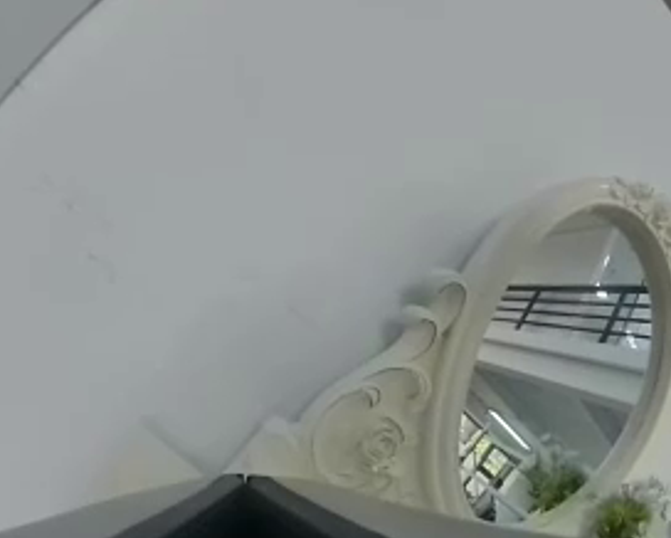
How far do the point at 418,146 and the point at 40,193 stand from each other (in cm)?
61.3

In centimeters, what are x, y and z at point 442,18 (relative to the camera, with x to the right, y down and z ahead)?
(21.8, -46.6, 64.9)

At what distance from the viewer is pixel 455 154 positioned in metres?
0.61

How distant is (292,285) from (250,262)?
6.9 cm

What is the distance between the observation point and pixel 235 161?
0.54 m

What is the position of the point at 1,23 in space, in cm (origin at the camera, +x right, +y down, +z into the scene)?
(-49.5, -41.2, 38.2)

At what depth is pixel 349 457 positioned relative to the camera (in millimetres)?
448

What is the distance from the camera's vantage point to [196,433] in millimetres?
478

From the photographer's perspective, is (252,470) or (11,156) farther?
(11,156)

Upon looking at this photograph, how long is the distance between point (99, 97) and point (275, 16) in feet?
1.09

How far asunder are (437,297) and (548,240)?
0.749 ft

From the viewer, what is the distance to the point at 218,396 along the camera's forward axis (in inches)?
19.39

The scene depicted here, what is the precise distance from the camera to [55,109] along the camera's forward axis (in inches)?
19.42

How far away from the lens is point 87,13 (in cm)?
52.3

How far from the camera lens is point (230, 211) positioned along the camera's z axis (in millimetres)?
531

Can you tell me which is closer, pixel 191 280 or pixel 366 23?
pixel 191 280
